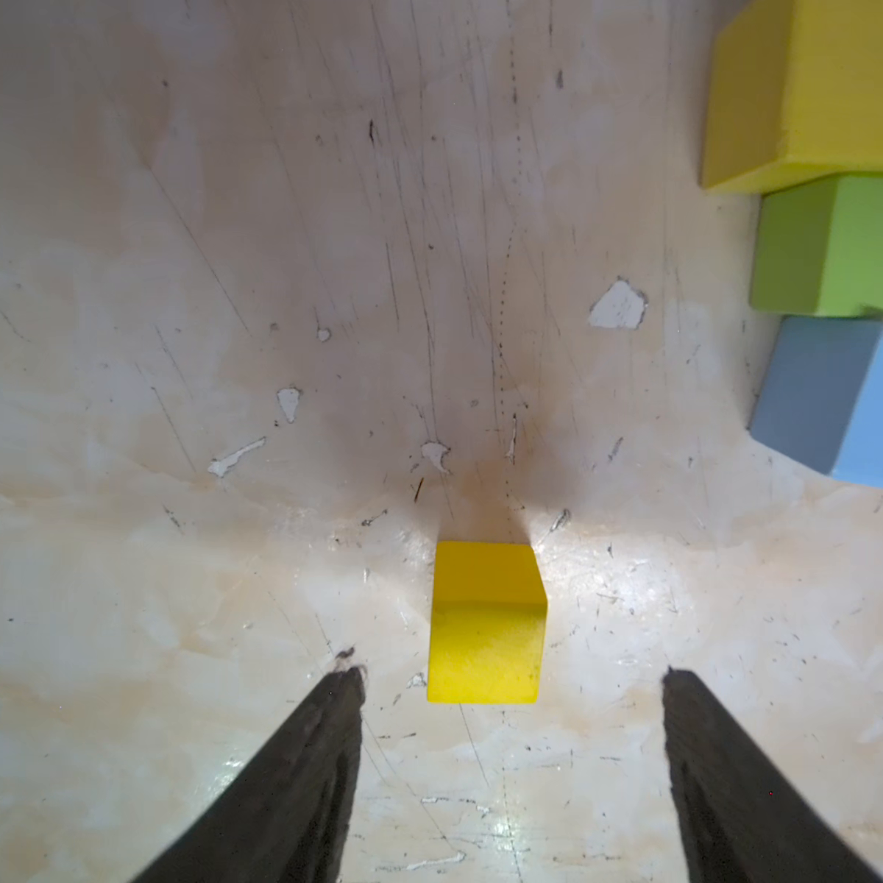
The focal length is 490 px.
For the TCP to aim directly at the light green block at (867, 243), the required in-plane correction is 7cm to the right and 7cm up.
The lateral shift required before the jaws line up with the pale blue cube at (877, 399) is 8cm to the right.
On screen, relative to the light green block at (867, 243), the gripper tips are lower.
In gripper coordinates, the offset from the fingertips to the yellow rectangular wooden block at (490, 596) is 0cm to the left, 1cm up and 2cm forward.
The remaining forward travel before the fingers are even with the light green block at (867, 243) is 4cm.
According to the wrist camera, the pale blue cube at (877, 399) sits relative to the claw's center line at 5cm up.
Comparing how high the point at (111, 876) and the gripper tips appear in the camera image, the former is lower.
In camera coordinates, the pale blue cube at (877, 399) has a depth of 10cm.
